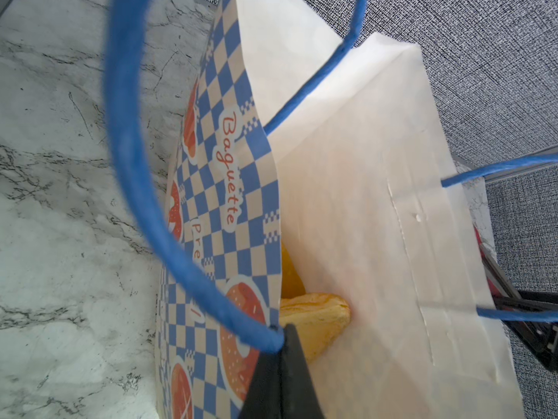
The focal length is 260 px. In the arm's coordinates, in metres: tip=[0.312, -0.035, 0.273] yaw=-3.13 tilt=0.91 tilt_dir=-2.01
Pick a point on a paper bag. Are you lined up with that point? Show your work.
Paper bag: at (357, 195)
Going straight down, the gripper lands at: (272, 340)
Offset right in the image ≈ 0.107 m
Offset up in the image ≈ 0.081 m
Image right, in the arm's axes = (cos(yaw), sin(yaw)) = (cos(-3.13), sin(-3.13)) = (-1.000, -0.012)
Image up, in the arm's axes = (-sin(yaw), cos(yaw)) = (0.012, -1.000)
Move = offset right × image right + offset up × image up = 0.107 × (-1.000, -0.012) + 0.081 × (0.012, -1.000) = (-0.106, -0.082) m
Target = tip + move = (0.312, -0.035) + (-0.106, -0.082) = (0.206, -0.117) m
Distance to move = √((-0.106)² + (-0.082)²) = 0.134 m
Lined up (within 0.02 m)? 0.134 ≥ 0.02, so no
